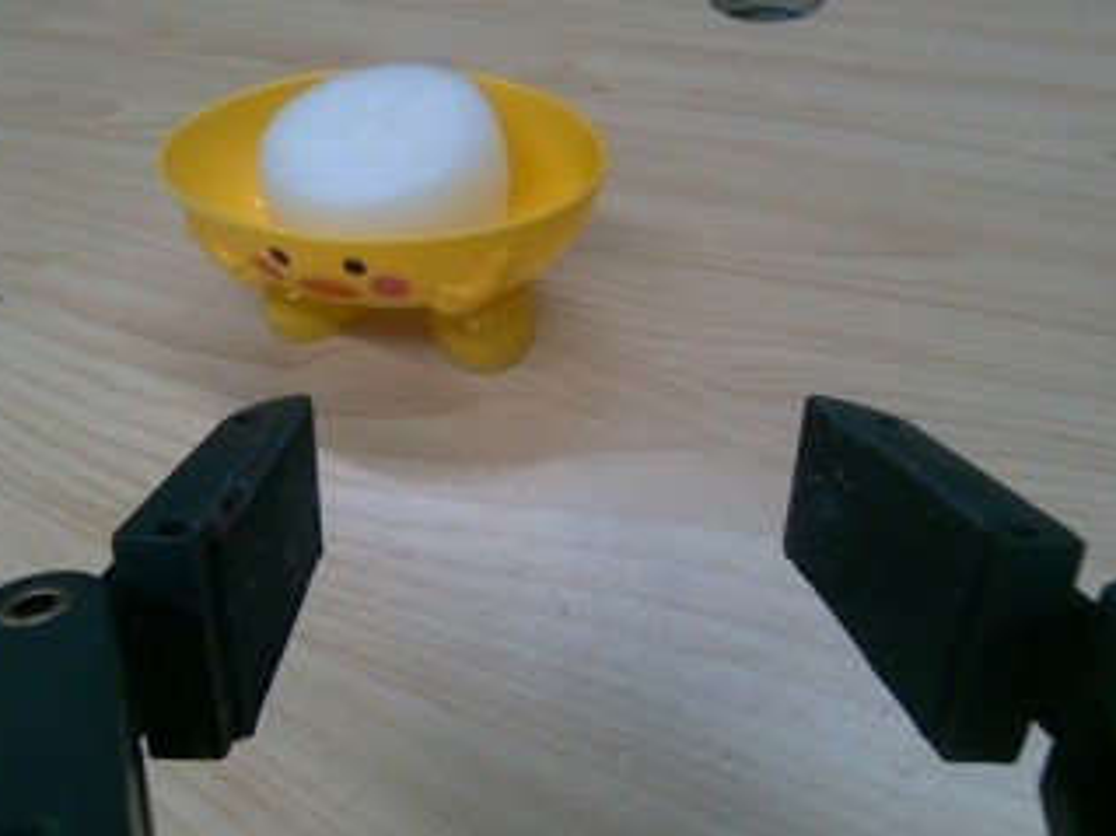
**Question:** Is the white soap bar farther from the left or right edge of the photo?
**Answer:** Right.

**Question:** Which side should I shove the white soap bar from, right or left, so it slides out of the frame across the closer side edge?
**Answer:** Right.

